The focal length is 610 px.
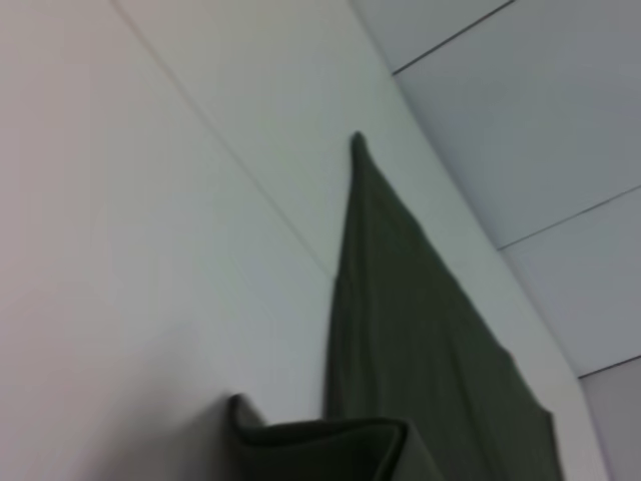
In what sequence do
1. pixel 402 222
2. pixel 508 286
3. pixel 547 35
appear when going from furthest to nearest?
pixel 508 286 > pixel 547 35 > pixel 402 222

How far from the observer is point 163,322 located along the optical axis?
0.268 metres

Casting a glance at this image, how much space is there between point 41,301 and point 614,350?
117.6cm

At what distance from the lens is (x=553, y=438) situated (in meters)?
0.793

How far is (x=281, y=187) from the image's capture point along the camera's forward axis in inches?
17.06

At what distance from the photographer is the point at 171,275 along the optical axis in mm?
287

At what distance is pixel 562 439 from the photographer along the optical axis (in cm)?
86.1

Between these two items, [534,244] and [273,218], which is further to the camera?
[534,244]

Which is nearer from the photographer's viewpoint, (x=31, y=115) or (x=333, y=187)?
(x=31, y=115)

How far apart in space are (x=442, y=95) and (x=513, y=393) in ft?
1.543

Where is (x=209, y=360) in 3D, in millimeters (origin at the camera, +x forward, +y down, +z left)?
(284, 54, 48)

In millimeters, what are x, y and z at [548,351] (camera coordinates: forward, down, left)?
(1077, 187, -411)

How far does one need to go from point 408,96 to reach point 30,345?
32.95 inches

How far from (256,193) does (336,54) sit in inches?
14.73

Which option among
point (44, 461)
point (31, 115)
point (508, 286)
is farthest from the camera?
point (508, 286)

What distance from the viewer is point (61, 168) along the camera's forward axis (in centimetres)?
25.5

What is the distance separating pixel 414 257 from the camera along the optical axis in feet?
2.030

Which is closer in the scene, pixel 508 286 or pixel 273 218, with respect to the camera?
pixel 273 218

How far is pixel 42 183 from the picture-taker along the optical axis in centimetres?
24.3

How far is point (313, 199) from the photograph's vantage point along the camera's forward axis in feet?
1.554

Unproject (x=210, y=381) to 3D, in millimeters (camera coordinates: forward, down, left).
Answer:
(279, 62, 47)

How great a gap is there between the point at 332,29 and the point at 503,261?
1.802ft

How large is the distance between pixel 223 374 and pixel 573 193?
0.876 metres
